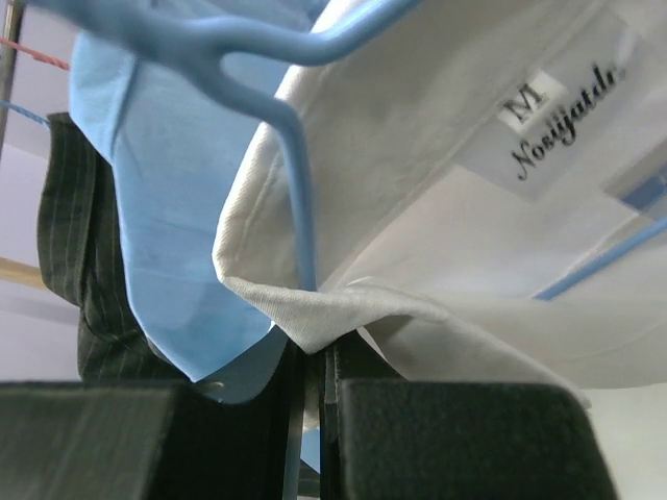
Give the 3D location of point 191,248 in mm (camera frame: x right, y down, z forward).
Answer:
(-83, -4, 231)

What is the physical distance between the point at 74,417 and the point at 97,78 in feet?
0.871

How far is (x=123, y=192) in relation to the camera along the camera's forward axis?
224mm

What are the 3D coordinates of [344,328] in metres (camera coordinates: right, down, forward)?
(0.002, 0.018, 0.099)

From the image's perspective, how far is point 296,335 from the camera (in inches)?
3.83

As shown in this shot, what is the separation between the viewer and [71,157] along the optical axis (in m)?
0.327

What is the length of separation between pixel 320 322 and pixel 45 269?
30.0 cm

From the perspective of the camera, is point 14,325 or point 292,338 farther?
point 14,325

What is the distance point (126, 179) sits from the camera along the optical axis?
226mm

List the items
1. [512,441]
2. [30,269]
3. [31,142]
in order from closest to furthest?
1. [512,441]
2. [30,269]
3. [31,142]

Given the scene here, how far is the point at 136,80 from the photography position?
0.242m

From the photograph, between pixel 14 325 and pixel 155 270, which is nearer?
pixel 155 270

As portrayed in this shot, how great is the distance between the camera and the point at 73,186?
0.320 metres

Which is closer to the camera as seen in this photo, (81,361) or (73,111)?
(73,111)

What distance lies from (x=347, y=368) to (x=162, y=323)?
16.2 cm

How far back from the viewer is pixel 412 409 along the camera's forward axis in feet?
0.105

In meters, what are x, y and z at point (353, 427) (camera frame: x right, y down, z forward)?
(0.001, 0.013, 0.031)

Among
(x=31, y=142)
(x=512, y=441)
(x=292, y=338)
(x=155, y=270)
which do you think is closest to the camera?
(x=512, y=441)

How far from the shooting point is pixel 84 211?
1.044ft

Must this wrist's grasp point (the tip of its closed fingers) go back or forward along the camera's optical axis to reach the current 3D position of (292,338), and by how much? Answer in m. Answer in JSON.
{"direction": "back", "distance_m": 0.051}

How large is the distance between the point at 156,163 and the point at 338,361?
196 mm

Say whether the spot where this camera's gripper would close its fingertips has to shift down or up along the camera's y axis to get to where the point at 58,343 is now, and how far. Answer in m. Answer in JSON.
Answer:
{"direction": "down", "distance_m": 0.110}

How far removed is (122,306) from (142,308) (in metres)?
0.111

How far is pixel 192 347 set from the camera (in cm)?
21.8

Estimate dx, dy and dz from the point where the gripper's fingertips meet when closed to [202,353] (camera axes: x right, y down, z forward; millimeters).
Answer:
(-65, 34, 70)

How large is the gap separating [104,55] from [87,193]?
127mm

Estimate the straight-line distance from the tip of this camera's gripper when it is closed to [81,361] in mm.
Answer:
239
